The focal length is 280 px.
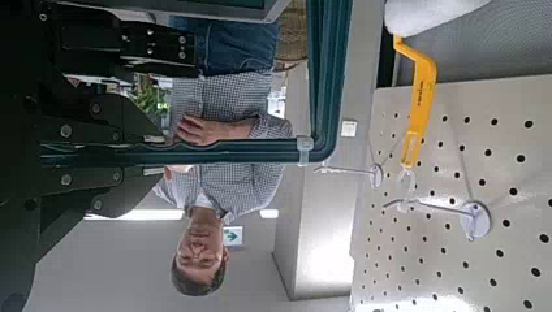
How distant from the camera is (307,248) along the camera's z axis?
2.53 m

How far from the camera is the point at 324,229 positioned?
2480 millimetres

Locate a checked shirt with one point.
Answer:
(228, 117)

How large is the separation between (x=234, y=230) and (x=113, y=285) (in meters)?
1.40

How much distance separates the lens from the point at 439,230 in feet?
1.05

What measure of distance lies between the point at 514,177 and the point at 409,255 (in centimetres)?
17.0

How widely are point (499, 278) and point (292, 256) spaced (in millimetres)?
2586

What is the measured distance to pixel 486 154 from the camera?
10.62 inches

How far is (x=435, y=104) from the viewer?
1.082 ft

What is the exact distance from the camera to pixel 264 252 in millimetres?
3568

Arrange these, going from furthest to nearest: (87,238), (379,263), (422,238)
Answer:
(87,238) > (379,263) > (422,238)

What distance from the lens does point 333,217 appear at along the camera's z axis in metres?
2.45

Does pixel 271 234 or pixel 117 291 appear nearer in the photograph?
pixel 117 291

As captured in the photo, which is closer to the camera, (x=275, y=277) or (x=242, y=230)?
(x=275, y=277)

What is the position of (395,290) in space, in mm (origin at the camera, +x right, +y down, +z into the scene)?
(165, 186, 395)

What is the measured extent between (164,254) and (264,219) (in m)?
1.26

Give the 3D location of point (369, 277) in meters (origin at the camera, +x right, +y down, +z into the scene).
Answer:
(0.150, 0.195, 0.461)

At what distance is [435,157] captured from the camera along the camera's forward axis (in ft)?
1.07
